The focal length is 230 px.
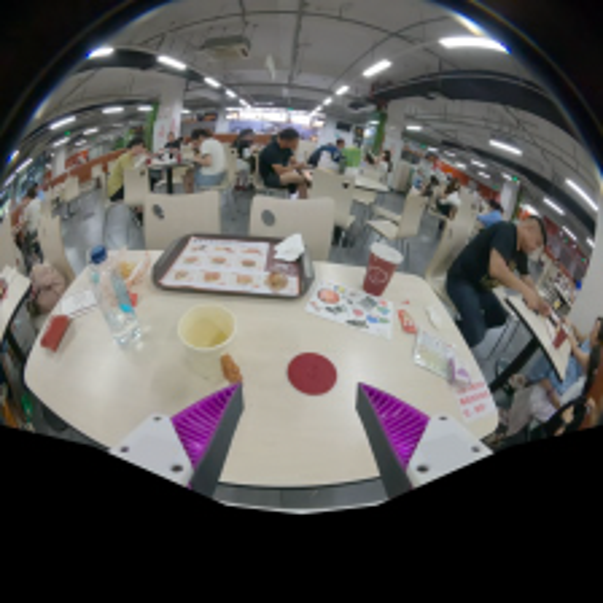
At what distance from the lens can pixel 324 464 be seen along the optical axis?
0.927ft

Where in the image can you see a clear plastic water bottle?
[119,305]

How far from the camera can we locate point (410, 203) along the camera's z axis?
172.3 cm

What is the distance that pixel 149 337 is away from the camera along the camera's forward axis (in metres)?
0.395

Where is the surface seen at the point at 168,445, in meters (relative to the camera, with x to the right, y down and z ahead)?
(-0.053, 0.057, 0.067)

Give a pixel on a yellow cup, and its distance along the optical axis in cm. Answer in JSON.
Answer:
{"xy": [208, 332], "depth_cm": 36.5}

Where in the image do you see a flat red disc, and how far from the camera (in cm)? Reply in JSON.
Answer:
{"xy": [313, 375], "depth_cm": 40.7}

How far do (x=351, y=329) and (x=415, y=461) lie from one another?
1.494ft

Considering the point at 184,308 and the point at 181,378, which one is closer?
the point at 181,378

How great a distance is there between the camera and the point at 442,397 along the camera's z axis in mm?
394

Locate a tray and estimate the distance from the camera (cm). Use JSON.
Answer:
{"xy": [230, 265], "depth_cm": 61.8}

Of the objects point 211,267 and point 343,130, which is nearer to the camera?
point 211,267

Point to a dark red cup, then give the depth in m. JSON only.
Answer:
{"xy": [378, 275], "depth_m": 0.585}

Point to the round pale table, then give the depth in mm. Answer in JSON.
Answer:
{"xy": [297, 445], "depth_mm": 302}

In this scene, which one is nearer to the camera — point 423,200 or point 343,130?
point 423,200

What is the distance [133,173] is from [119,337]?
6.907 ft

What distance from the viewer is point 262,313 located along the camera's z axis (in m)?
0.508

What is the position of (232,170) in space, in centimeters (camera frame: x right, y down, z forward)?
(-87.1, -160.5, 251.3)

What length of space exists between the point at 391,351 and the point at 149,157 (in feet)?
10.197

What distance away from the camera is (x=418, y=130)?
511.2 centimetres

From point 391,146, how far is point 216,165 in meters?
5.366

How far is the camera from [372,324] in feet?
1.767

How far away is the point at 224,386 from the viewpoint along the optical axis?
1.173 ft
